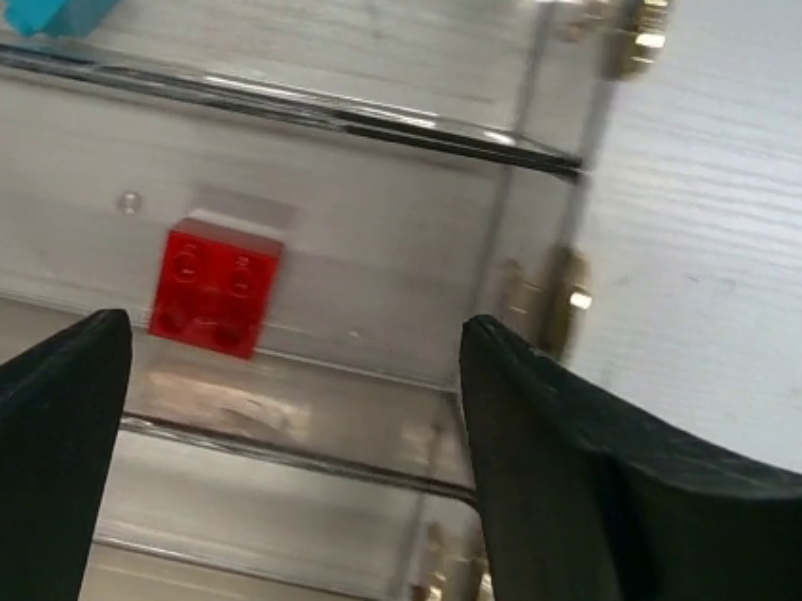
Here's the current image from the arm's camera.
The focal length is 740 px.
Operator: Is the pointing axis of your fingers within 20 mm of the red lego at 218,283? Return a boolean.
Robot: false
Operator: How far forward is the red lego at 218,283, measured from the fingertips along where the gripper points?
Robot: Estimated 1.7 in.
